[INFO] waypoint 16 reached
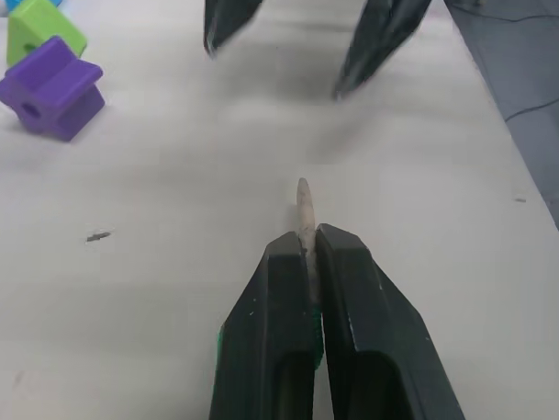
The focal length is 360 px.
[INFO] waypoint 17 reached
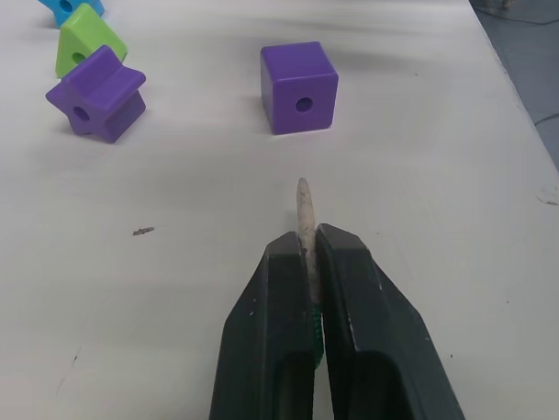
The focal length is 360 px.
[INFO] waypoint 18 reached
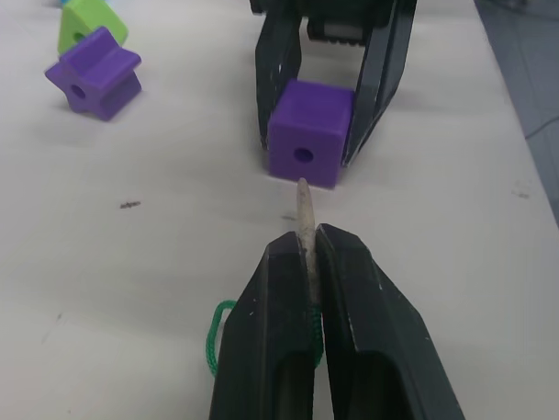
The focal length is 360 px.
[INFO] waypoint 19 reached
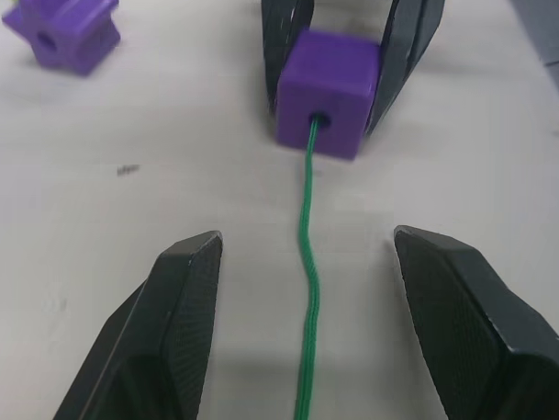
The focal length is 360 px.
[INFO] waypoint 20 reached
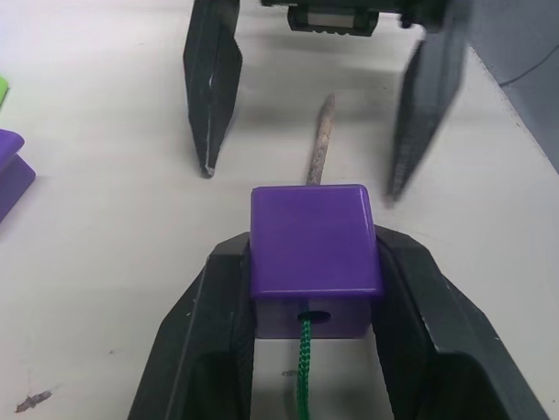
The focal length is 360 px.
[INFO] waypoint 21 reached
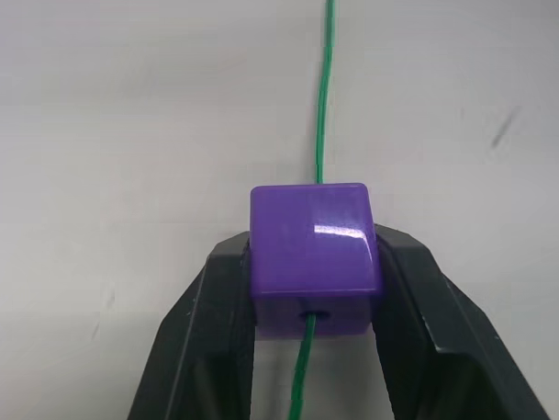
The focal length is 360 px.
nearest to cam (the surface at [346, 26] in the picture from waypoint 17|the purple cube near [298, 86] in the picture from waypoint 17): The purple cube near [298, 86] in the picture from waypoint 17.
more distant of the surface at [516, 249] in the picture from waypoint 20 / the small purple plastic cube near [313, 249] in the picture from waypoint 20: The surface at [516, 249] in the picture from waypoint 20.
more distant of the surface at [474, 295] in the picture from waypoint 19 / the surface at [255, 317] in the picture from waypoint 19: The surface at [255, 317] in the picture from waypoint 19.
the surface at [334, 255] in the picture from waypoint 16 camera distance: 7.9 centimetres.
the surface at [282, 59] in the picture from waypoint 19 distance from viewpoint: 11.5 centimetres.
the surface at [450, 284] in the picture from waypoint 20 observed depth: 6.8 centimetres.
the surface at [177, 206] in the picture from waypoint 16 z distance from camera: 13.1 centimetres.
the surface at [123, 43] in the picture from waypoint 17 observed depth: 20.4 centimetres.
